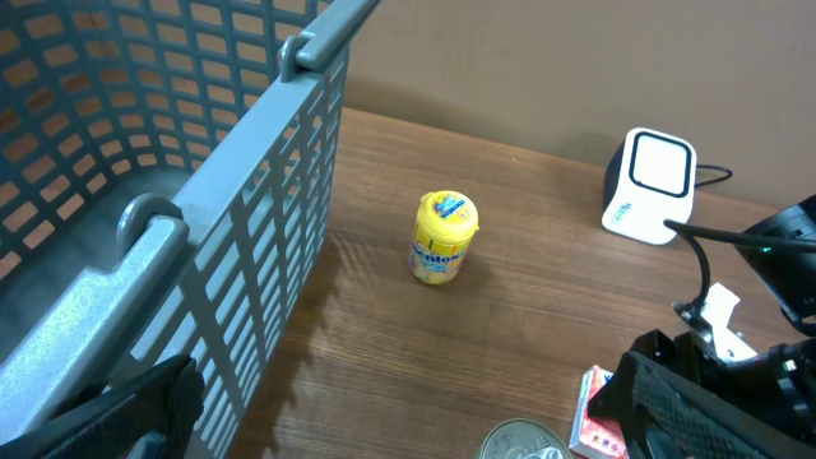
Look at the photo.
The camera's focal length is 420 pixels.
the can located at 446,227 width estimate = 2.1 inches
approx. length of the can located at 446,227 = 3.8 inches
